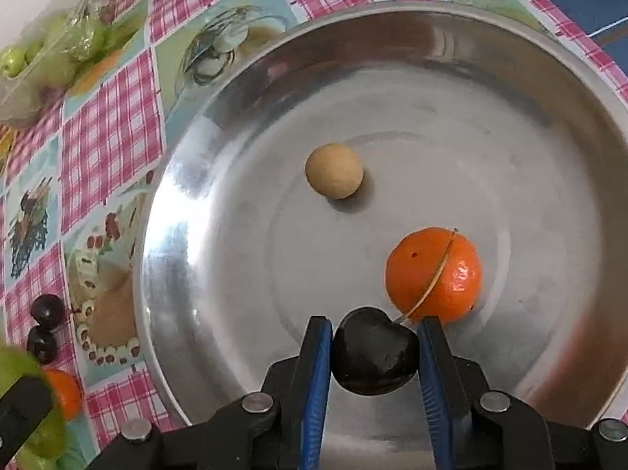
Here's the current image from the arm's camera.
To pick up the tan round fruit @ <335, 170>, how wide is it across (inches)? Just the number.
1.0

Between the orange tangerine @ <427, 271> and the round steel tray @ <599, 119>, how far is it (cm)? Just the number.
9.3

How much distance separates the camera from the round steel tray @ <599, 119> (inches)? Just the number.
5.3

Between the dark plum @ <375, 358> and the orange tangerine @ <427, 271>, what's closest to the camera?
dark plum

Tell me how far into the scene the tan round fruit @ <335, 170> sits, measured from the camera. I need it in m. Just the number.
0.167

